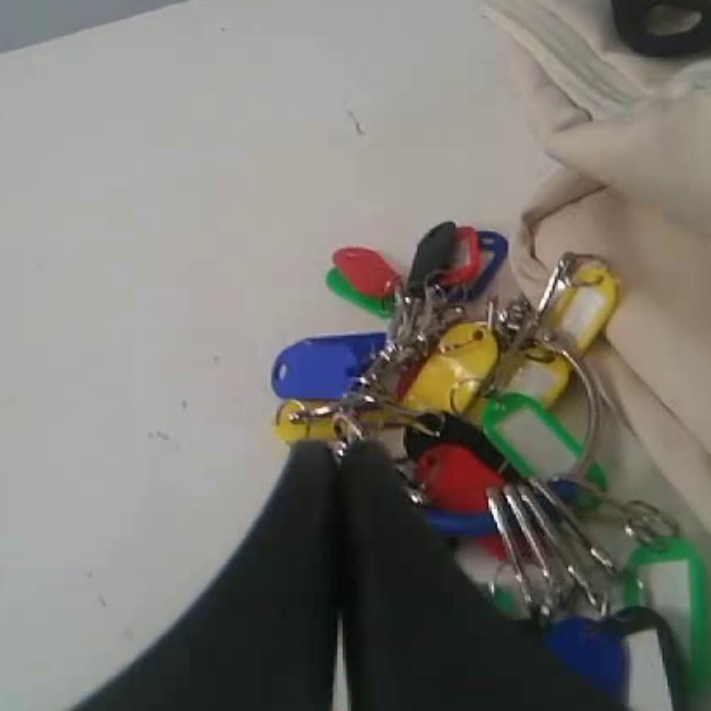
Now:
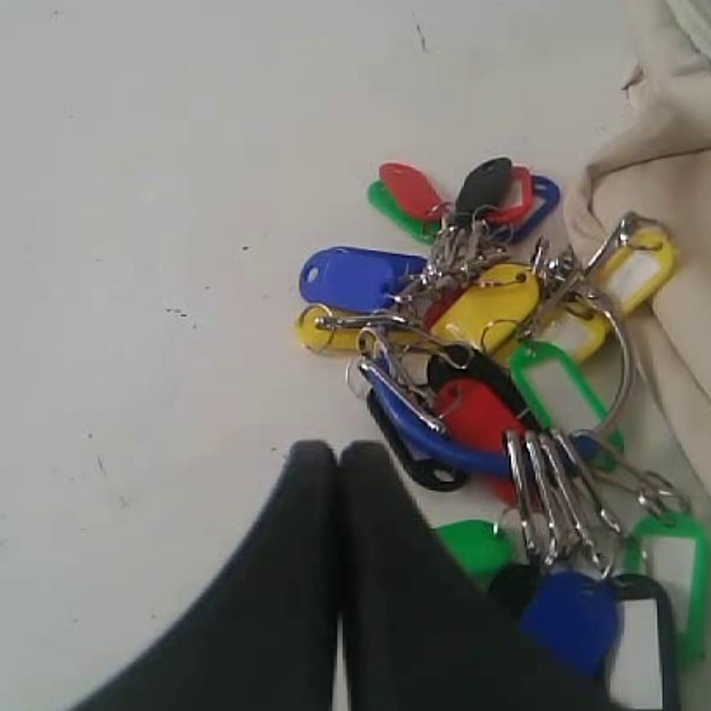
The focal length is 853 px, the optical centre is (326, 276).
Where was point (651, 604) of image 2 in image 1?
[652, 633]
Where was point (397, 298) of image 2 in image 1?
[362, 379]
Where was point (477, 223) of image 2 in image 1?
[430, 290]
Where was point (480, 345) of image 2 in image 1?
[451, 408]
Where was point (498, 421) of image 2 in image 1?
[478, 480]
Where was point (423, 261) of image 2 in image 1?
[384, 337]
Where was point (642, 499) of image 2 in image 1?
[629, 530]
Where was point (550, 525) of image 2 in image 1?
[544, 574]
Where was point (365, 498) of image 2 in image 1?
on the gripper
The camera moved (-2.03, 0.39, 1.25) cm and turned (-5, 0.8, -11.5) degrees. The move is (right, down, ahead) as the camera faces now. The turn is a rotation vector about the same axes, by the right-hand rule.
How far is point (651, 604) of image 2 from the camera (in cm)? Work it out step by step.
Same point in image 1: (652, 633)
Lens distortion: small
With the camera's turn undone = (652, 633) rotated by (5, -0.8, 11.5) degrees = (560, 601)
Parallax in x = 560 − 651 = -91 px
Pixels from centre = 560 − 326 = 234 px
Depth = (focal length × move right − pixels from centre × move ahead) / parallax = (853 × (-2.03) − 234 × 1.25) / (-91) = (-1731.59 − 292.5) / (-91) = -2024.09 / (-91) = 22.2 cm
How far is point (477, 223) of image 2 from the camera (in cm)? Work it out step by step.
Same point in image 1: (430, 290)
Lens distortion: small
With the camera's turn undone = (430, 290) rotated by (5, -0.8, 11.5) degrees = (421, 235)
Parallax in x = 421 − 477 = -56 px
Pixels from centre = 421 − 326 = 95 px
Depth = (focal length × move right − pixels from centre × move ahead) / parallax = (853 × (-2.03) − 95 × 1.25) / (-56) = (-1731.59 − 118.75) / (-56) = -1850.34 / (-56) = 33.0 cm
